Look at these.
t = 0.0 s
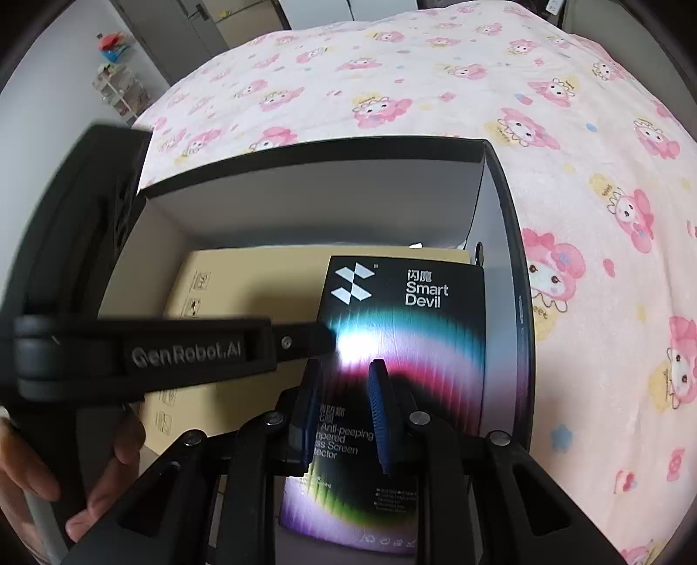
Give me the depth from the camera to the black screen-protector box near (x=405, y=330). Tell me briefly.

About 14.8 cm.

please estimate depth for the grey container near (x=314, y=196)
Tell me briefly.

Around 18.1 cm.

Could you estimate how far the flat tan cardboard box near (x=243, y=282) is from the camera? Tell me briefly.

About 21.2 cm.

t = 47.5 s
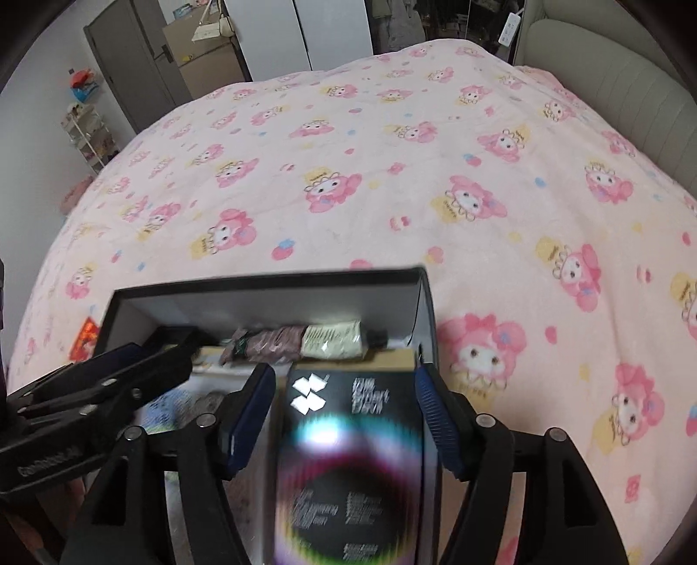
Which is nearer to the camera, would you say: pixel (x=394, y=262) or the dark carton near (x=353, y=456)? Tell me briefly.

Looks like the dark carton near (x=353, y=456).

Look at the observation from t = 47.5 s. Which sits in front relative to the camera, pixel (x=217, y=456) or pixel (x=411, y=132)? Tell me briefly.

pixel (x=217, y=456)

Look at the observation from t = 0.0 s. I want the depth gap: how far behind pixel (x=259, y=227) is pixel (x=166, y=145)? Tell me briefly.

Approximately 20.5 cm.

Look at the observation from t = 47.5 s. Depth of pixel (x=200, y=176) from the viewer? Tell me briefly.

Roughly 43.0 cm.

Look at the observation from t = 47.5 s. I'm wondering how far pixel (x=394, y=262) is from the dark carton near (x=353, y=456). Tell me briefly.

Just about 18.5 cm.

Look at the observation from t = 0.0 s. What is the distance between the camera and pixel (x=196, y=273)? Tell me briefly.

23.3 cm or so.

